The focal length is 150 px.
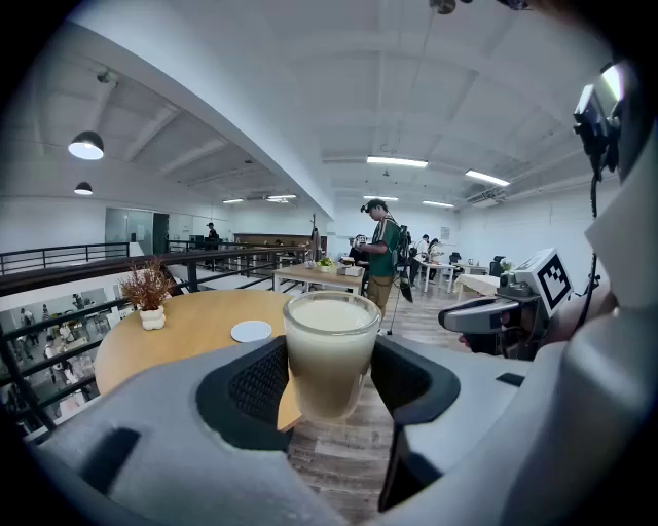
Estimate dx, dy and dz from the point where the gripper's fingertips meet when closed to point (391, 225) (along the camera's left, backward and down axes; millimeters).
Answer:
(-681, -1564, -457)

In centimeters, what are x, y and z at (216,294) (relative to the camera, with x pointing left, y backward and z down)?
(71.9, -84.2, 21.1)

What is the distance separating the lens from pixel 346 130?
2814 millimetres

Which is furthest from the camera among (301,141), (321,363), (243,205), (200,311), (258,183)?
(243,205)

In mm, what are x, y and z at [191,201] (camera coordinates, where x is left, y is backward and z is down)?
(5788, -4979, -2473)

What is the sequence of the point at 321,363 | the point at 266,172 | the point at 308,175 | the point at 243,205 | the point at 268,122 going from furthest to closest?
1. the point at 243,205
2. the point at 266,172
3. the point at 308,175
4. the point at 268,122
5. the point at 321,363

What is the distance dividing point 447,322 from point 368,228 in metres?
6.462

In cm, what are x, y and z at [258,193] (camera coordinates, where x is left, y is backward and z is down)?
(318.7, -622.4, -299.4)

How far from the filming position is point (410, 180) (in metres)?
4.773

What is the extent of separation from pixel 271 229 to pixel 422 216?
675.4cm

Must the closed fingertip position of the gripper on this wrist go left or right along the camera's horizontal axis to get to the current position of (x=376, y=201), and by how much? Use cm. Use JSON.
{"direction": "right", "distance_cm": 58.4}

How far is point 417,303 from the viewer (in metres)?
3.035

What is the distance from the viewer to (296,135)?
233.0cm

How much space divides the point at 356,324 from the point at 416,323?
2.714 metres

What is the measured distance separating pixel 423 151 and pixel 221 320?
15.939 ft

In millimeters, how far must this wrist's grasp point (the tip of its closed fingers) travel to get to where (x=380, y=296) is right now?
1784

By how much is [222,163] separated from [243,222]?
130.87 inches

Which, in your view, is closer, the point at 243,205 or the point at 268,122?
the point at 268,122

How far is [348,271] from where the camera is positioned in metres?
1.776

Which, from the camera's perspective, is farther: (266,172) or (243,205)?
(243,205)

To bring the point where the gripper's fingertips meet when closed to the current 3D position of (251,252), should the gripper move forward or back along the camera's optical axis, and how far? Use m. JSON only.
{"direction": "forward", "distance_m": 1.551}

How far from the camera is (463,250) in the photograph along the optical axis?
568.1cm

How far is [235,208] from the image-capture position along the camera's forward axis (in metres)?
6.765

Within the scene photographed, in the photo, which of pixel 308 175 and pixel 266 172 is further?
pixel 266 172

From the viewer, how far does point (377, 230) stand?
1.741 meters

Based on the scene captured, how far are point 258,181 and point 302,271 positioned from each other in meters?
5.446

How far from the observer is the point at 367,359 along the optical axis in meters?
0.080
